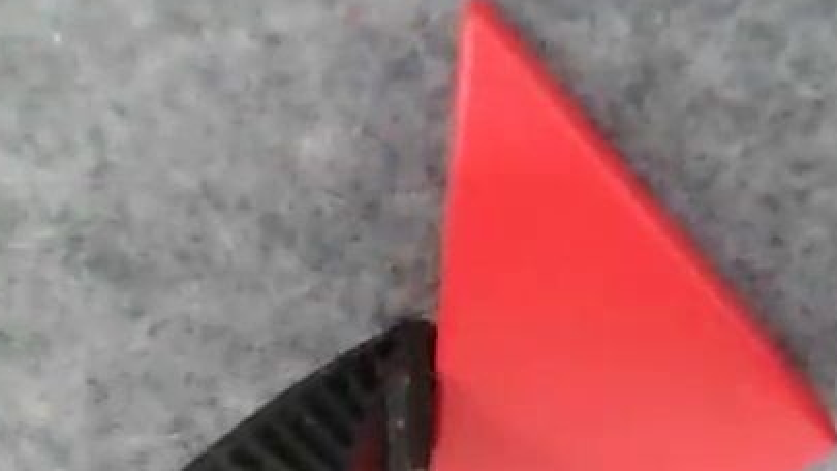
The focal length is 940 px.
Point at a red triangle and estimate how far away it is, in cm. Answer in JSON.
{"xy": [621, 407], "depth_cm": 11.3}
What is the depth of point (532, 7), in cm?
10.1
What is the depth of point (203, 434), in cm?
12.6
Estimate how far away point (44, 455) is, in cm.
12.7
